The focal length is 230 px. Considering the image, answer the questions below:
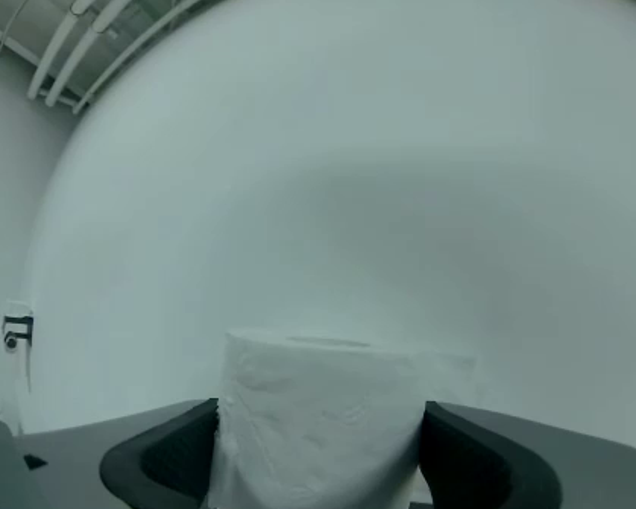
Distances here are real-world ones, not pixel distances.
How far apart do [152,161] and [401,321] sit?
1.235 ft

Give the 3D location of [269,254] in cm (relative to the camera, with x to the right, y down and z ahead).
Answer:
(-3.6, 0.0, 16.7)

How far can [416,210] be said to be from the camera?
0.141m

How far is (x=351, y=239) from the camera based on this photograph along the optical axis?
0.491 feet

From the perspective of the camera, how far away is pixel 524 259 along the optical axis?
0.110 m

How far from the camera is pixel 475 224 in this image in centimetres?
12.6

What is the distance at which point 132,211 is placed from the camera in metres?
0.267

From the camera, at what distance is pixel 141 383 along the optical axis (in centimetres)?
18.0

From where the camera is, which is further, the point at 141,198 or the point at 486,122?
the point at 141,198

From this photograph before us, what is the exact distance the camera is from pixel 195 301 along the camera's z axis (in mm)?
180

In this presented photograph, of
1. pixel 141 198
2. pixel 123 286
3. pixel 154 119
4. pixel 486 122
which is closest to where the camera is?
pixel 486 122

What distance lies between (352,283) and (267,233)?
77 mm

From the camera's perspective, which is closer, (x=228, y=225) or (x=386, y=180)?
(x=386, y=180)

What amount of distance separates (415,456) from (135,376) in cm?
26.8

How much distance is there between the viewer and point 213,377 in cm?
15.3

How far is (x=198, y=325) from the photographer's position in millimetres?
172

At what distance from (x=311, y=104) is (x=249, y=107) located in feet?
0.268

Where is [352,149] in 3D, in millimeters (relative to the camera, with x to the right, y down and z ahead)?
(26, -82, 172)

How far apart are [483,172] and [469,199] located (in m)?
0.026

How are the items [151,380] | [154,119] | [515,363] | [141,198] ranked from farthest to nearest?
[154,119]
[141,198]
[151,380]
[515,363]

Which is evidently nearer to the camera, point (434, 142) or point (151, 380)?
point (434, 142)

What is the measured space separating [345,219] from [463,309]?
94 millimetres

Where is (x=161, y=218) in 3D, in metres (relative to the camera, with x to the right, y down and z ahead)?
(-0.176, -0.045, 0.233)
